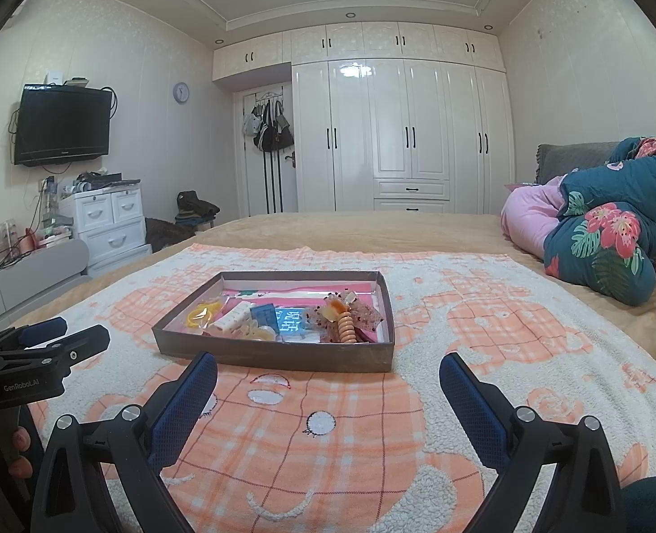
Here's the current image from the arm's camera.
So how far is the point at (265, 316) from the spot at (322, 145) (inches)? Around 106 in
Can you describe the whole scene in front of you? You are facing a bed covered with a pink and white blanket, with a shallow box of small assorted items resting on it and dark gripper jaws in the foreground. A bundle of teal floral and lilac bedding lies on the right. Behind the bed are tall white wardrobes, a door with bags hanging on it, and a television mounted on the left wall.
What's the camera depth reading for the point at (265, 316) (inches)? Around 13 in
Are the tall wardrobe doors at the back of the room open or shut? The wardrobe doors are shut.
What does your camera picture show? It shows a bedroom where a shallow box of small items sits on a blanket-covered bed, with gripper jaws in the foreground.
